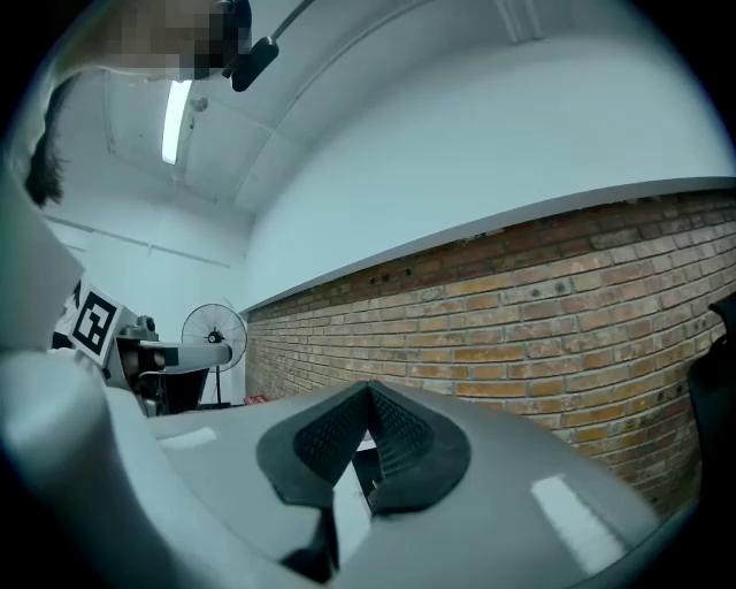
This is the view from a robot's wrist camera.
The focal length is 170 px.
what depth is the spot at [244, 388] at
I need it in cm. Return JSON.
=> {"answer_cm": 211.5}
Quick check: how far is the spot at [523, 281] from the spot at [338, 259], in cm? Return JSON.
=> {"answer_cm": 78.9}
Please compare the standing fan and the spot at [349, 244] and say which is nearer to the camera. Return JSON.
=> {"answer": "spot at [349, 244]"}
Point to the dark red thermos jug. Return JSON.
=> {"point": null}
